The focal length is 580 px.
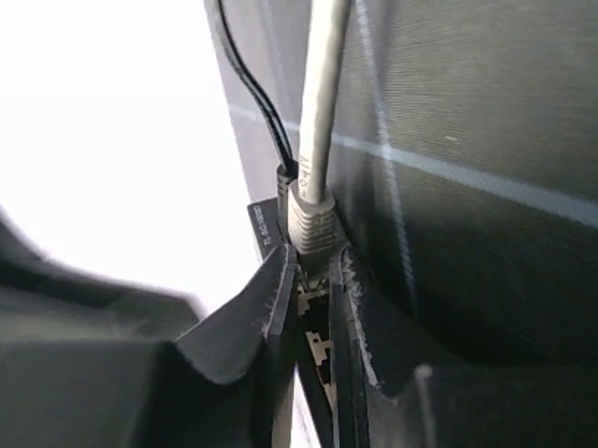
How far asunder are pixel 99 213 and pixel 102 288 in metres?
0.372

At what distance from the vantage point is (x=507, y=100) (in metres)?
0.066

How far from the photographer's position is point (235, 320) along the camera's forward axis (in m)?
0.096

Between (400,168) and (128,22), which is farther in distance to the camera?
(128,22)

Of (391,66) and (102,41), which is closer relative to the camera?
(391,66)

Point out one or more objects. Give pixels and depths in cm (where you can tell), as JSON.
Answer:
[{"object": "grey cable", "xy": [335, 21]}, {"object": "plug", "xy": [313, 224], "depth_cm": 13.2}]

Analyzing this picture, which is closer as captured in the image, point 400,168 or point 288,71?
point 400,168

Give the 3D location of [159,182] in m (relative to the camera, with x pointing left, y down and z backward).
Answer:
(0.137, -0.041, -0.571)

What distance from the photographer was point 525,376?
34 mm

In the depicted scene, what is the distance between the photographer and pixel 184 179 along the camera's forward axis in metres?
0.575

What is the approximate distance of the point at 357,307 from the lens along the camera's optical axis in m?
0.102

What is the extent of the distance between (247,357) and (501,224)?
39 mm

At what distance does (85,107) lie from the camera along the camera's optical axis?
1.786ft

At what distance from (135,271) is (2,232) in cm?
35.0

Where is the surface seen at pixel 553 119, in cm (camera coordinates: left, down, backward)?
(-2.7, -1.1, -5.9)

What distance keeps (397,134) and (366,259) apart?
56mm

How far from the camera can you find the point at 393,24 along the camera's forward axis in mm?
95

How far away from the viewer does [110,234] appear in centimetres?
57.6
